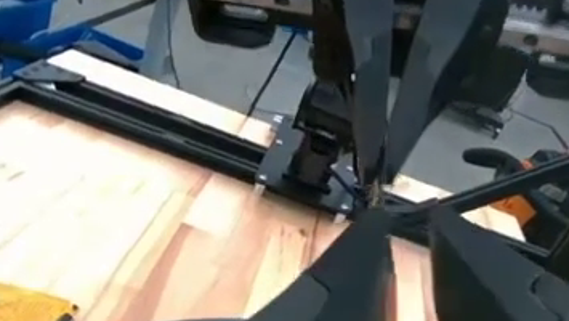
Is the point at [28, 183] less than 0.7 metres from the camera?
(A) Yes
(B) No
A
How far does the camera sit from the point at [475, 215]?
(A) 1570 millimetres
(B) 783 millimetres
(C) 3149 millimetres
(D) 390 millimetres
B
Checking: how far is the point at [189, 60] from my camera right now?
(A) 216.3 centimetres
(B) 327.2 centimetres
B
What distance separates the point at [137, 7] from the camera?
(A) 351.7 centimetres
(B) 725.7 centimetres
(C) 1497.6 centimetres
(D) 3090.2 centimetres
A
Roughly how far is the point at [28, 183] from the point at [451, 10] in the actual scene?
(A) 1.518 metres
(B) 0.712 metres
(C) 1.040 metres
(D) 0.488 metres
D
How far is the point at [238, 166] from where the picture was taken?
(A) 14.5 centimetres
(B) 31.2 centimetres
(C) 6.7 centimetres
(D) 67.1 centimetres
D
